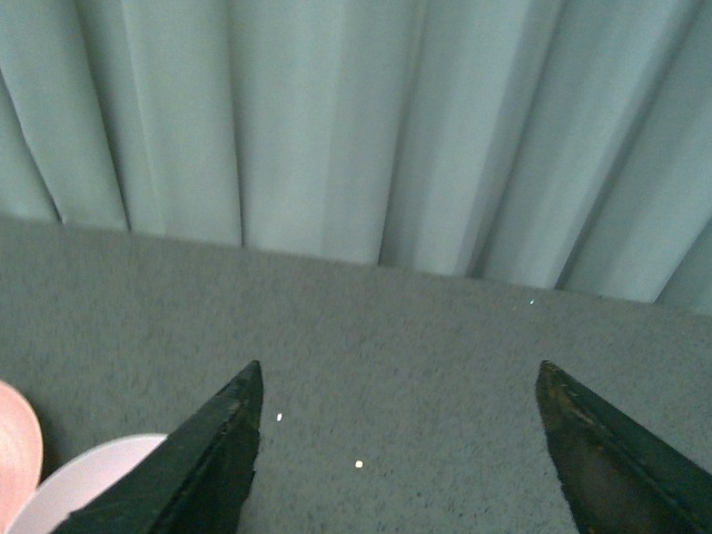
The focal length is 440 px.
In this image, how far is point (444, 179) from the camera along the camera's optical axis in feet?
1.636

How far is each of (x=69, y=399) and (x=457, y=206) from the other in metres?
0.422

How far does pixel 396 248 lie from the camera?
57.9cm

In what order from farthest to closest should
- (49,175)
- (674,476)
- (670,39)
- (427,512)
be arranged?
(49,175)
(670,39)
(427,512)
(674,476)

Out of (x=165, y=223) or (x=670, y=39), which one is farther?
(x=165, y=223)

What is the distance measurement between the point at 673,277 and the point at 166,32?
66.7cm

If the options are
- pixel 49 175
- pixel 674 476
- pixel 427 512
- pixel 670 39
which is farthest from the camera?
pixel 49 175

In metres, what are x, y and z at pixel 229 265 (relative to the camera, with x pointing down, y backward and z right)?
(-0.008, -0.518, -0.148)

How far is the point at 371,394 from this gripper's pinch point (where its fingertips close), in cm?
30.6

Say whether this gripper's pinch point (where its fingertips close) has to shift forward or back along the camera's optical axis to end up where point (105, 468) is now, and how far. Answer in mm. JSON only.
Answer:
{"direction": "forward", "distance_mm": 179}

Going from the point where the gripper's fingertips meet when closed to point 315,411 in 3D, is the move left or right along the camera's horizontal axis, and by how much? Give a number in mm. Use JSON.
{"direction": "left", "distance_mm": 43}

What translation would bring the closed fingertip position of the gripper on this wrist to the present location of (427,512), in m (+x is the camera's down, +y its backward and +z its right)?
(0.149, -0.215, 0.043)

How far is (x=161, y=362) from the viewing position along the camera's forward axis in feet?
1.303

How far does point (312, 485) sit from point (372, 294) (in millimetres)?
232

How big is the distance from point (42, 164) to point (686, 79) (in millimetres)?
689

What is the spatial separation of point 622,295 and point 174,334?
1.800ft

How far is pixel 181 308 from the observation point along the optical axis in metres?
0.453

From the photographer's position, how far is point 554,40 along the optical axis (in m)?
0.434

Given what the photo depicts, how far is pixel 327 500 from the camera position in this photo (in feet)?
1.032

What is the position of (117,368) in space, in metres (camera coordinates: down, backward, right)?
(0.085, -0.387, -0.211)

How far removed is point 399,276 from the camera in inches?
21.24

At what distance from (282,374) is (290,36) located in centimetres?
31.3

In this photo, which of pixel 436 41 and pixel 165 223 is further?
pixel 165 223

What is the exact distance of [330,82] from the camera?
0.424 meters

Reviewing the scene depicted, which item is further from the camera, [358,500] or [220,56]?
[220,56]

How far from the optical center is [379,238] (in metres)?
0.554

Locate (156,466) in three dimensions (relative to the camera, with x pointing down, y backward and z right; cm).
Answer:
(3.0, -6.8, -3.1)
